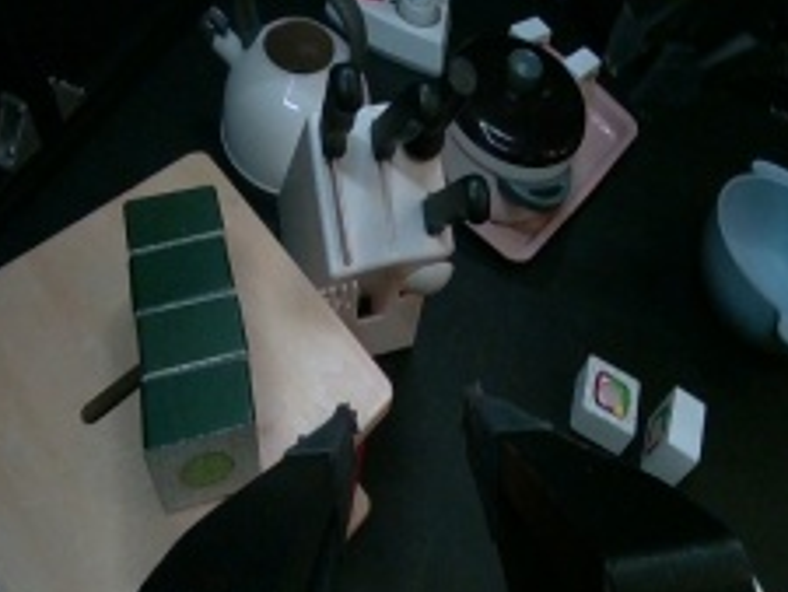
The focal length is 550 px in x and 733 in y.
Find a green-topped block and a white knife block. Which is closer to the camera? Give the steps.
Green-topped block: pixel (197, 341), depth ≈ 24.0 cm
White knife block: pixel (379, 208), depth ≈ 31.1 cm
Depths: 24.0 < 31.1
Answer: green-topped block
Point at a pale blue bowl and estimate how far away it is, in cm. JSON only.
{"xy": [786, 250], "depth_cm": 50.0}
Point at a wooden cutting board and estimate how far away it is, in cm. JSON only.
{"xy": [57, 411], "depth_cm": 25.4}
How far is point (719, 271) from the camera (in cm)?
44.8
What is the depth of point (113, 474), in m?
0.246
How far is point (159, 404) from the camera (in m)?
0.222
